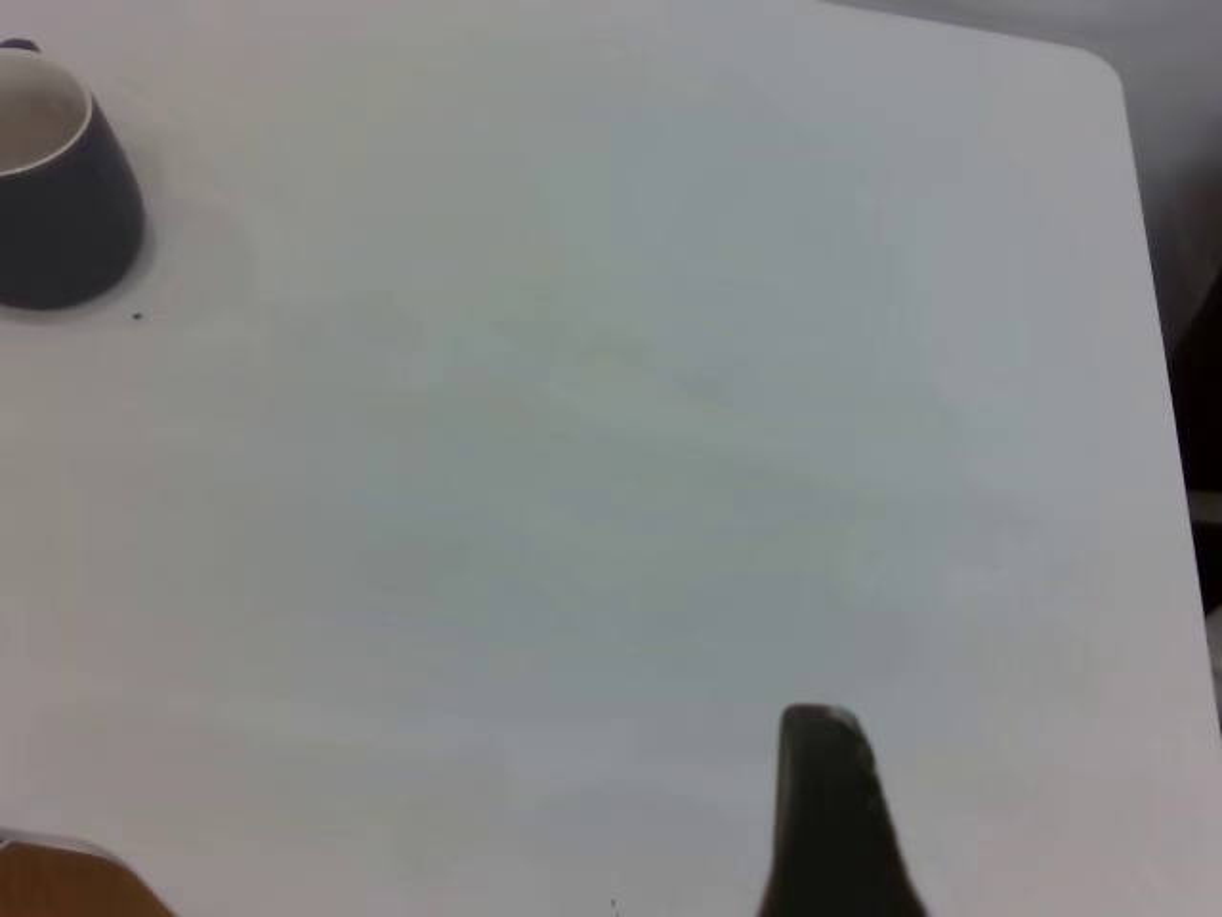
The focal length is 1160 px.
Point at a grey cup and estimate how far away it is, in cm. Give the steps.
Position in the image: (58, 182)
Endpoints: (72, 75), (72, 306)
Size in pixels = 306 − 75 = 231 px
Physical size ≈ 10.4 cm
Depth = focal length × physical size / size in pixels = 1160 × 10.4 / 231 = 52.2 cm
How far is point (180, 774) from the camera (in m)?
0.450
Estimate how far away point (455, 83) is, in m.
0.638
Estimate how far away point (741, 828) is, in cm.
46.2
